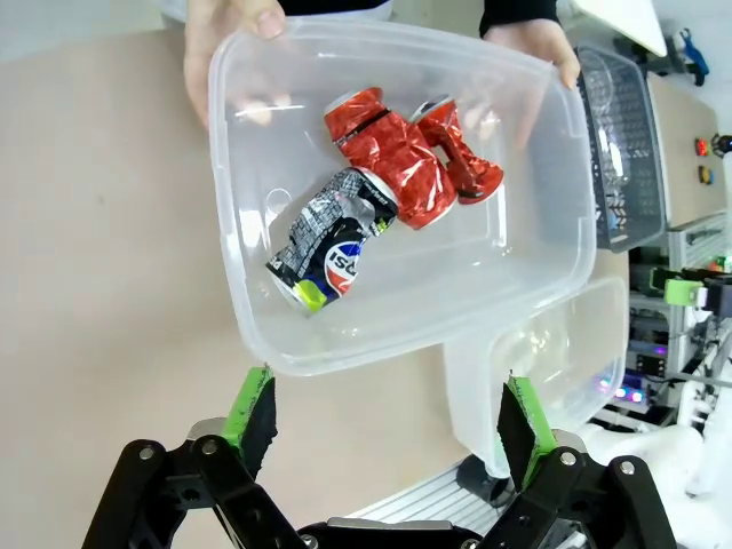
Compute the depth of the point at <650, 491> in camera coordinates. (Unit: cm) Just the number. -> 7.4
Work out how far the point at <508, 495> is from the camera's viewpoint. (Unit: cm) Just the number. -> 69.0
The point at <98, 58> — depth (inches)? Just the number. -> 12.3
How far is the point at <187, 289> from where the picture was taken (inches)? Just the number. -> 14.9
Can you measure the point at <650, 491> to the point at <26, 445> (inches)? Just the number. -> 19.2
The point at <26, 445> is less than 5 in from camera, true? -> No.
